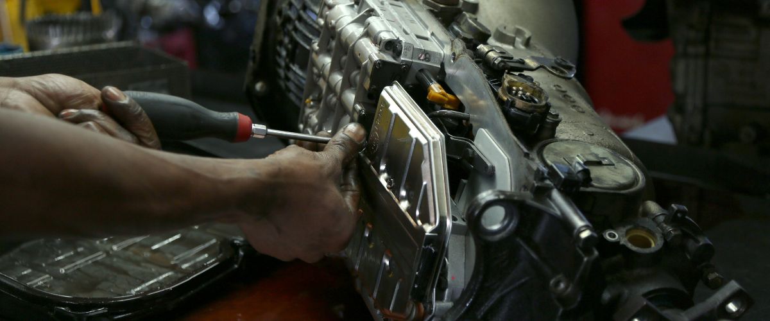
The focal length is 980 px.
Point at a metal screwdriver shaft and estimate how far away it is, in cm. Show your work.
Pixel: (285, 135)
Edges: (251, 130), (330, 140)
Apparent size = sqrt((330 - 251)^2 + (140 - 130)^2) = 80 px
True size: about 6.8 cm
Depth = focal length * true size / apparent size = 980 * 6.8 / 80 = 83.3 cm
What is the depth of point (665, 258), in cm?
71.0
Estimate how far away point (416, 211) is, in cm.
74.3
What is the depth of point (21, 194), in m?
0.623
